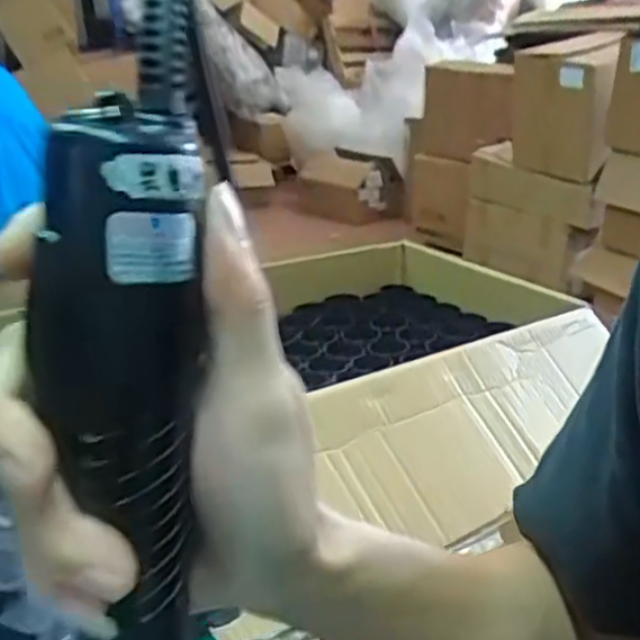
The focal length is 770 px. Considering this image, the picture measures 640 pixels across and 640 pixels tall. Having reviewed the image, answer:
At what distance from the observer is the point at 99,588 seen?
0.204m

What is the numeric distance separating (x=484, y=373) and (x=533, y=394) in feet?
0.198

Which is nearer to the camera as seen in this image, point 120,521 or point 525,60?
point 120,521

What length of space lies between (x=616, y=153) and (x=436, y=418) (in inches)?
85.77

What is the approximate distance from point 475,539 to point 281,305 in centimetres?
62.2

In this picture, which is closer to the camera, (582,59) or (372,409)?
(372,409)

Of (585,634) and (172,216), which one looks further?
(585,634)

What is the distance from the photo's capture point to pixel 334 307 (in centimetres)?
112.5

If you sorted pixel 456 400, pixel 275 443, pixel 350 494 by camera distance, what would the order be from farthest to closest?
pixel 456 400 → pixel 350 494 → pixel 275 443

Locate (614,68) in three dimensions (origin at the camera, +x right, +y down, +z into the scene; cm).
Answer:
(100.7, -85.4, 262.6)

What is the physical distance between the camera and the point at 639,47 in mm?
2427

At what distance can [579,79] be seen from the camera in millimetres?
2641

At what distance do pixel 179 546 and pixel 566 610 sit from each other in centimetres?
21.1

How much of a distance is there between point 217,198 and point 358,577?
0.136 metres

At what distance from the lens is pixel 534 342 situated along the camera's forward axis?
0.867 m

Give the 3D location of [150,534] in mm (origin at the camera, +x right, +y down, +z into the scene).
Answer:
(-46, 60, 215)

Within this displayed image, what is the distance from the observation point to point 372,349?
1027 millimetres

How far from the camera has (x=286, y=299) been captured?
1.239 m

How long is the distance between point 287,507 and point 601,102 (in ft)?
8.813

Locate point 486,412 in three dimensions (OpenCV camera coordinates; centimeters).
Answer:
(17.3, 9.6, 78.2)

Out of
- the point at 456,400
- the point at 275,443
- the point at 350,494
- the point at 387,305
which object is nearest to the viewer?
the point at 275,443

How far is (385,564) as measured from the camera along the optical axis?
0.271 metres

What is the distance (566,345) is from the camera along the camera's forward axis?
2.949 ft
